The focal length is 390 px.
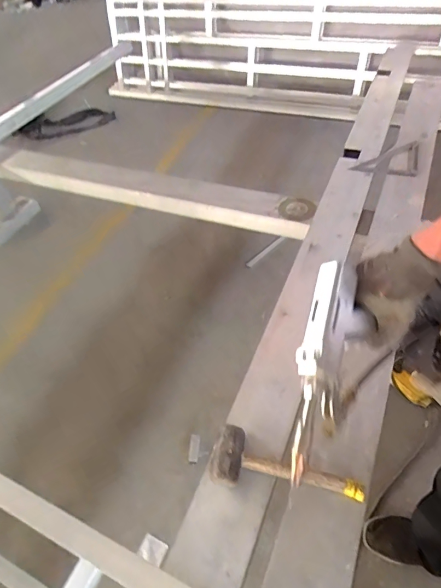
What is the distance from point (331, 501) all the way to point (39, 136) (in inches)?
96.92

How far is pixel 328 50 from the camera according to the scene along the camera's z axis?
2.299 metres

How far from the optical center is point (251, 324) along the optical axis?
160.0 centimetres

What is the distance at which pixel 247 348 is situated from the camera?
158.1cm

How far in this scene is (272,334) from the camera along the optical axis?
90.5 cm

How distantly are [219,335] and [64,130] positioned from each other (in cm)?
184.1

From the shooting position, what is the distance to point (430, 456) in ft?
3.673

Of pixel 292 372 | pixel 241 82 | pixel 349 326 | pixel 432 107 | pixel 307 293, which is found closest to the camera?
pixel 349 326

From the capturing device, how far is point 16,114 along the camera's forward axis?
6.244ft

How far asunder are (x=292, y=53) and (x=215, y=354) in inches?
75.32

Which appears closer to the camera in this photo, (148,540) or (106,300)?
(148,540)

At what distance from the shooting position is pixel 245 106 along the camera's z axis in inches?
104.03

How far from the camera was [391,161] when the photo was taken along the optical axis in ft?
4.116

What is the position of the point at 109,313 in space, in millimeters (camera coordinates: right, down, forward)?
(-457, 82, 1619)

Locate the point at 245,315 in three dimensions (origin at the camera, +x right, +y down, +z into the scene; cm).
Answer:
(10.1, 8.8, 159.7)

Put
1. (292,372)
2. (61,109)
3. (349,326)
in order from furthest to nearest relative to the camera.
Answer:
(61,109) → (292,372) → (349,326)

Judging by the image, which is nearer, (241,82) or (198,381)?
(198,381)

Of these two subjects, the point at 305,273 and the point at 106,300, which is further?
the point at 106,300

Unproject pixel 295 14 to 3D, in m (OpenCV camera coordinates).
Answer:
(0.412, -1.539, 2.173)

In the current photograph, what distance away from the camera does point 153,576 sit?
1.911ft

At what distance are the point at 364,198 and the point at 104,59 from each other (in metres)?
1.885

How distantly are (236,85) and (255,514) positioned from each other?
2617 mm

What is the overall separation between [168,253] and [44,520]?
1126mm
